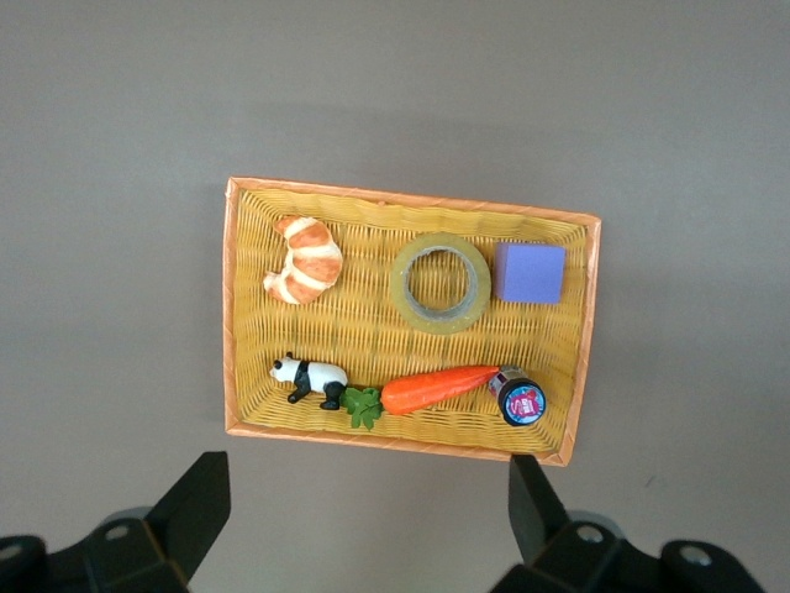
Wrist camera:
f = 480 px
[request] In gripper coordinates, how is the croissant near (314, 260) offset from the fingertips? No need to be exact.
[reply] left: 82 mm; up: 76 mm; forward: 360 mm
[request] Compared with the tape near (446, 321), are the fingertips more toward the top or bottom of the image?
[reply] bottom
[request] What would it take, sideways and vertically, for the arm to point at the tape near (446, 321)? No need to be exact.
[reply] right: 62 mm; up: 8 mm
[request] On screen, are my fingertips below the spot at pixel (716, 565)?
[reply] no
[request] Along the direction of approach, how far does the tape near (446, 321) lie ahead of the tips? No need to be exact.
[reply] 366 mm
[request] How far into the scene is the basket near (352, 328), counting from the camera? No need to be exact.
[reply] 579 mm
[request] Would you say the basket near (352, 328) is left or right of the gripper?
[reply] left
